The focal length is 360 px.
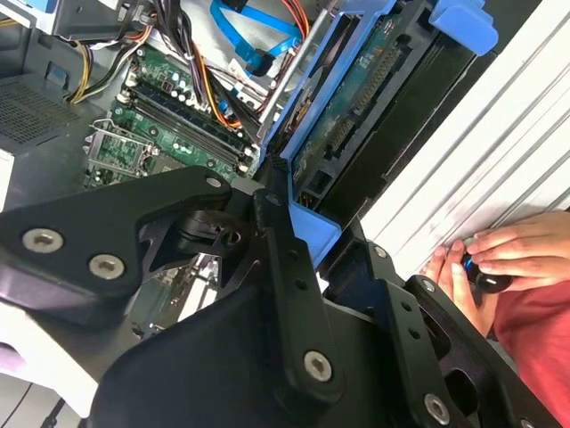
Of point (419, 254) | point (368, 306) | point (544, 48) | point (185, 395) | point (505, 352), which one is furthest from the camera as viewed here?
point (505, 352)

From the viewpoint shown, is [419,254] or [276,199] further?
[419,254]

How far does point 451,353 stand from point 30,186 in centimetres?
37.6

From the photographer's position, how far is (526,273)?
412 millimetres

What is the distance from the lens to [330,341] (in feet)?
0.227

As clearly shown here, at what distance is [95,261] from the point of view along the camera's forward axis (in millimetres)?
66

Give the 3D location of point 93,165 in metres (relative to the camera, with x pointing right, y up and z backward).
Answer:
(-0.237, 0.058, -0.437)

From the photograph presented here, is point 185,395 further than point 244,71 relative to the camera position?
No

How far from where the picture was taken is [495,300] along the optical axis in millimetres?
484

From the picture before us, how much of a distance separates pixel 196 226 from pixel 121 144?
1.206 feet

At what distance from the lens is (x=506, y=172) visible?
1.407 ft

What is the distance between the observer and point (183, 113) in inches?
15.21

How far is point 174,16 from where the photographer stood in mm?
282

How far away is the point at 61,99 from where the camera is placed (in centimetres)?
38.3

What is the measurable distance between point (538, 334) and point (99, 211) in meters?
0.755

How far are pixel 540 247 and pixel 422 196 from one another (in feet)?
0.464

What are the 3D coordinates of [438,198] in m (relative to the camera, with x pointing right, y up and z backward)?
(0.198, 0.018, -0.450)

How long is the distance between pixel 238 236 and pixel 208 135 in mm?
317

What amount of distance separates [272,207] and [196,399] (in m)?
0.064

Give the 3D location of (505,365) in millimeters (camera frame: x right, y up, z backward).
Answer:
(59, -40, -93)

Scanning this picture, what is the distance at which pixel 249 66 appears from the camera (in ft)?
0.659

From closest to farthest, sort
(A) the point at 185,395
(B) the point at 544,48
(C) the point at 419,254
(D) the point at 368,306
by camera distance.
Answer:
(A) the point at 185,395 → (D) the point at 368,306 → (B) the point at 544,48 → (C) the point at 419,254

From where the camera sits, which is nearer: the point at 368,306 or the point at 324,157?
the point at 368,306
